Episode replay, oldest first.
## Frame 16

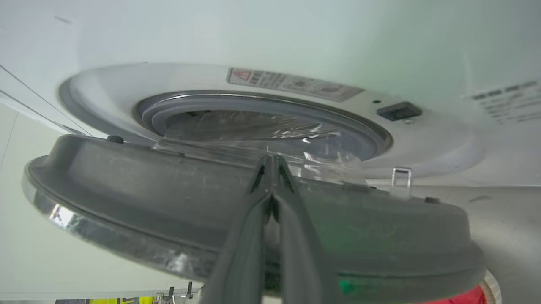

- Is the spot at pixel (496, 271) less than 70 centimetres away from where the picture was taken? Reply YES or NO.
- YES.
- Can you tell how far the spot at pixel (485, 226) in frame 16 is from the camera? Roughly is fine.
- Its depth is about 42 centimetres.
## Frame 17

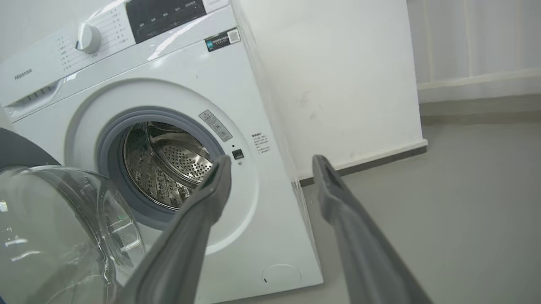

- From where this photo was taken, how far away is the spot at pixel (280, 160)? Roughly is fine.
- It's roughly 47 centimetres from the lens.
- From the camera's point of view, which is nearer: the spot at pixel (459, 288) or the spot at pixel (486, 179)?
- The spot at pixel (459, 288).
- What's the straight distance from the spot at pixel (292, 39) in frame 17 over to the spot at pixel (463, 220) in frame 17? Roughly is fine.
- ~93 centimetres
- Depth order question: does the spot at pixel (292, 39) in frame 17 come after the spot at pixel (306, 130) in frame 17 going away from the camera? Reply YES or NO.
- NO.
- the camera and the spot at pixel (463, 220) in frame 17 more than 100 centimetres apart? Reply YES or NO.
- NO.
